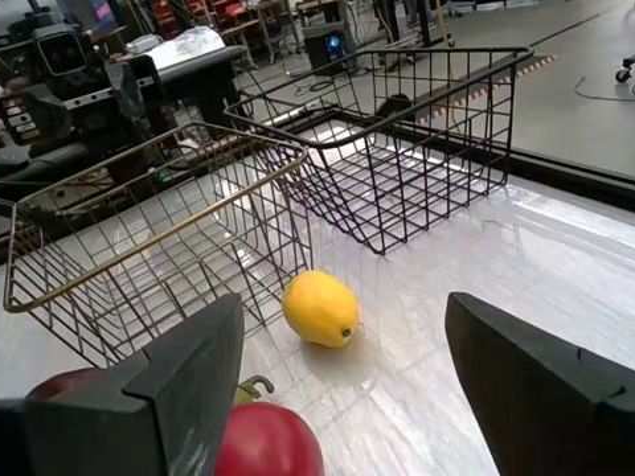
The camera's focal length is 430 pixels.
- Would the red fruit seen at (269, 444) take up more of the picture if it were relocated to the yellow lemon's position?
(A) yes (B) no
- B
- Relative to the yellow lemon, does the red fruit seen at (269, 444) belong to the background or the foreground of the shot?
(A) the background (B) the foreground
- B
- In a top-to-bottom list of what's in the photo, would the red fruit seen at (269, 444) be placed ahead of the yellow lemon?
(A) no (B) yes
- A
